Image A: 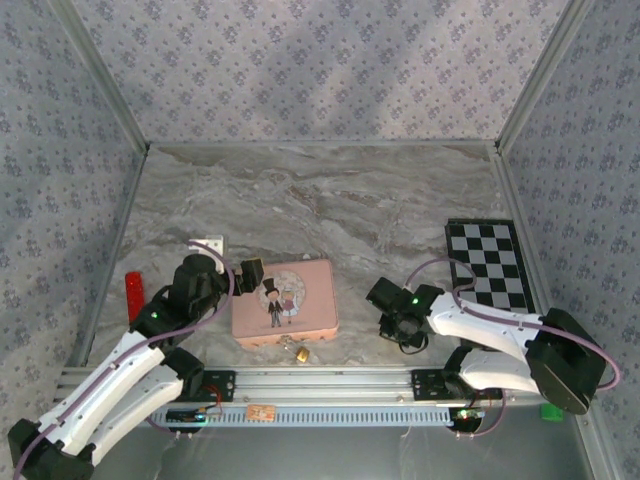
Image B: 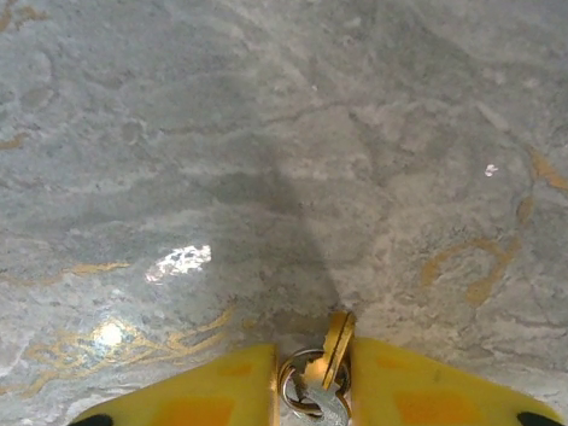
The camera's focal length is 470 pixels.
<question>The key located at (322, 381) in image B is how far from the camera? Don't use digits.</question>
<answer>four inches</answer>
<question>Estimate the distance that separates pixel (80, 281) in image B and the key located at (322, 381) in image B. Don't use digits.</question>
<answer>two inches</answer>
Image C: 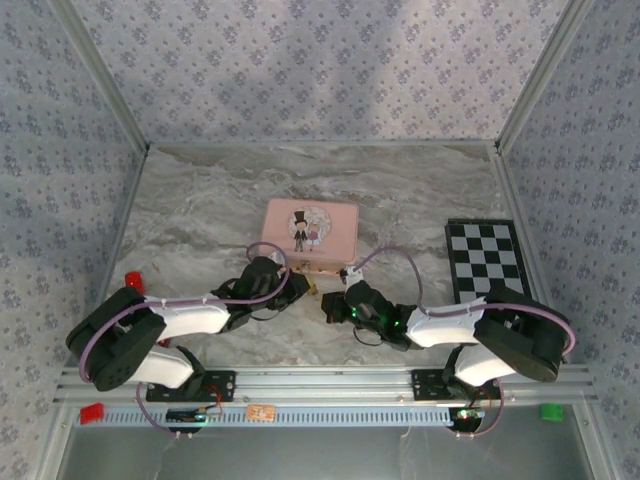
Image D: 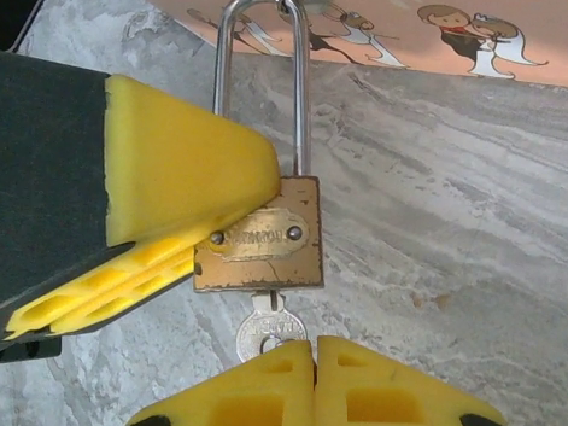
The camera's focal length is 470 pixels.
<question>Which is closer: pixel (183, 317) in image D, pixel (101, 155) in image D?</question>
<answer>pixel (101, 155) in image D</answer>
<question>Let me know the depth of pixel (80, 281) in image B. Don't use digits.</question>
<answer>four inches</answer>
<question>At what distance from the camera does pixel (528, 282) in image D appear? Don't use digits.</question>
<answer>five inches</answer>
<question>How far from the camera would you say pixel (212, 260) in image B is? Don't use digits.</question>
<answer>four inches</answer>
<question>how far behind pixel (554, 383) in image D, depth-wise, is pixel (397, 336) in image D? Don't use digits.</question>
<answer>one inch</answer>
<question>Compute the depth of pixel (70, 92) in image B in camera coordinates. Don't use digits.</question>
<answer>three inches</answer>
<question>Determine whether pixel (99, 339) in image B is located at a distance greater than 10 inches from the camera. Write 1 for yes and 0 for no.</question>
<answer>0</answer>
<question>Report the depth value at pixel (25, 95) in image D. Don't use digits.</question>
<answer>four inches</answer>
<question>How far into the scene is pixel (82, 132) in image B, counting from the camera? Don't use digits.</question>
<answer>three inches</answer>
